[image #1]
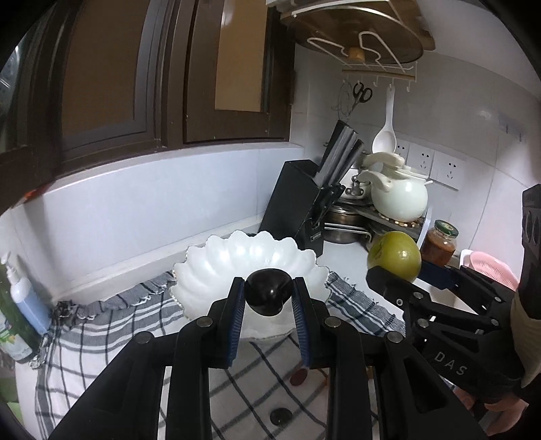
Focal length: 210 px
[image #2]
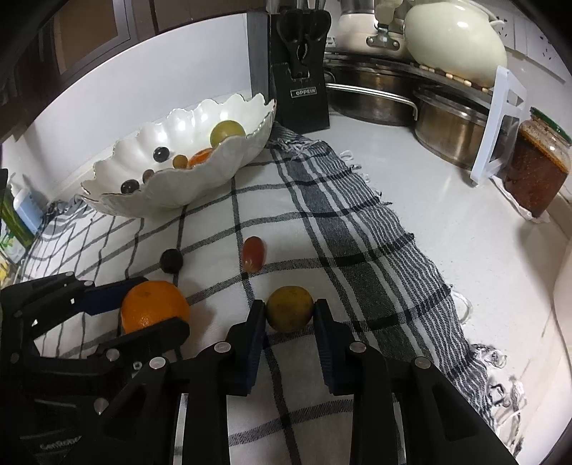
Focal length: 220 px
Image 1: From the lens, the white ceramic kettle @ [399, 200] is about forty-one centimetres away.
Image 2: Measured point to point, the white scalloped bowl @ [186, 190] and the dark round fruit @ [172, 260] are six centimetres apart.
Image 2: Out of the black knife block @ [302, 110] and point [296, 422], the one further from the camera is the black knife block @ [302, 110].
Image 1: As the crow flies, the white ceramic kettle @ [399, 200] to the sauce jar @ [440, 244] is eighteen centimetres.
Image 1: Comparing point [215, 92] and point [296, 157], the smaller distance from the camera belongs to point [215, 92].
